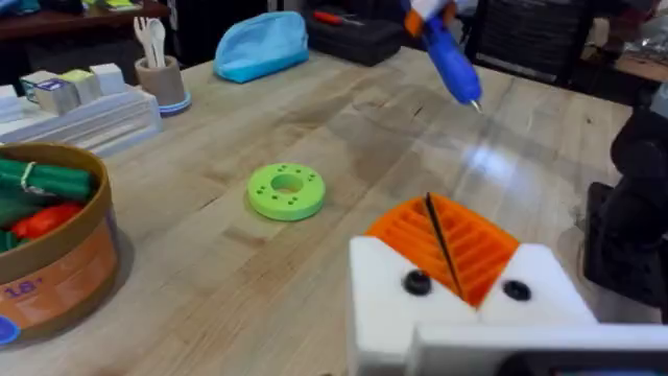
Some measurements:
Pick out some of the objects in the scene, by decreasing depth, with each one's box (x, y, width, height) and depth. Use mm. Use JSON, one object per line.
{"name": "red screwdriver", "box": [313, 10, 51, 16], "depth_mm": 834}
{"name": "black case", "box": [304, 10, 100, 57], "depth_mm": 790}
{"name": "light blue zipper pouch", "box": [214, 11, 95, 73], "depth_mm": 708}
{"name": "white plastic fork", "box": [134, 17, 24, 51], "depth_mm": 552}
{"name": "brown cup", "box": [135, 55, 51, 50], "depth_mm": 549}
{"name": "small cardboard box", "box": [90, 64, 36, 31], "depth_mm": 489}
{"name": "small cardboard box", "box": [59, 69, 42, 35], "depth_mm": 467}
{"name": "green plastic ring", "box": [247, 163, 79, 58], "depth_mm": 449}
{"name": "small cardboard box", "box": [20, 70, 36, 33], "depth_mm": 441}
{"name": "small cardboard box", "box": [34, 78, 46, 37], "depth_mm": 435}
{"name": "green rolled bag", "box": [0, 159, 93, 44], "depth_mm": 303}
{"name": "red plastic item", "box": [11, 203, 71, 36], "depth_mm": 294}

